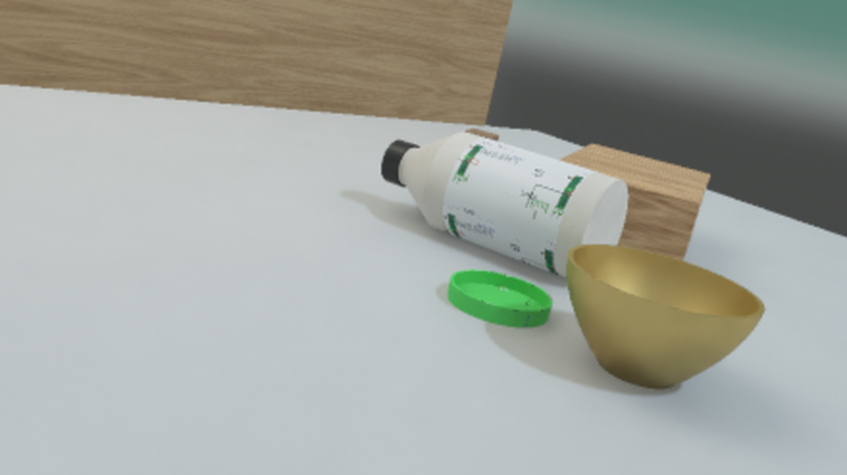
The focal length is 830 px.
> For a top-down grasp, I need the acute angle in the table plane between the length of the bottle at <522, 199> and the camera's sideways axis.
approx. 34°
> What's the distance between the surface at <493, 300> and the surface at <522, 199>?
approx. 7.9 cm
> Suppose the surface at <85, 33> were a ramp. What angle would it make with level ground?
approx. 90°
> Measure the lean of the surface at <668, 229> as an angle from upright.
approx. 0°
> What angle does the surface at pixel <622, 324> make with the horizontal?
approx. 67°
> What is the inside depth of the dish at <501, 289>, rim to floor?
approx. 0.7 cm
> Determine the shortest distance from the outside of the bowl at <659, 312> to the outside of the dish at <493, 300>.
approx. 2.1 cm
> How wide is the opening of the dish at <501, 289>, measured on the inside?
approx. 5.0 cm
